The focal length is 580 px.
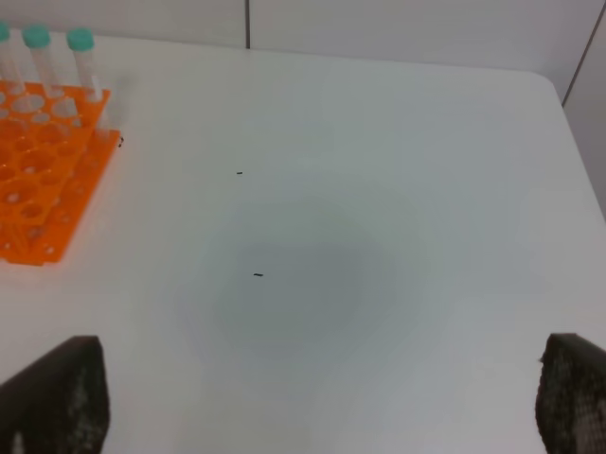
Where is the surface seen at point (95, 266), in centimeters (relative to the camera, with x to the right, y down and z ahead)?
(-16.8, 3.1, 46.3)

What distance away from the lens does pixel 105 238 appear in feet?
1.581

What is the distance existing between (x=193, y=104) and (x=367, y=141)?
18.6cm

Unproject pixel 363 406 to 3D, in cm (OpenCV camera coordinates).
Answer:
(4.0, 12.2, 39.6)

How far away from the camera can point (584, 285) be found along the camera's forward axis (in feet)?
1.554

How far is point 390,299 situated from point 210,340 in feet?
0.468

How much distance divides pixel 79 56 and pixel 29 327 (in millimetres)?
224

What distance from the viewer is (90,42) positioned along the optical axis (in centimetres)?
47.9

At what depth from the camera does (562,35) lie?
25.09 inches

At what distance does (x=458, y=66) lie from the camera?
2.207 ft

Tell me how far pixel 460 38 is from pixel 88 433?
0.637 metres

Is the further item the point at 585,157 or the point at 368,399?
the point at 585,157

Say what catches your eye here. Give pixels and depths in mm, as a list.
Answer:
- rack (38, 189): 445 mm
- white table (379, 189): 535 mm

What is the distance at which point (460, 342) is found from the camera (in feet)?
1.419

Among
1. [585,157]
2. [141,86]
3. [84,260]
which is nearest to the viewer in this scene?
[84,260]

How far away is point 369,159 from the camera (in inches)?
22.12

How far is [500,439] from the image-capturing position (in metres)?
0.386

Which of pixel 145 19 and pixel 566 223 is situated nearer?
pixel 566 223
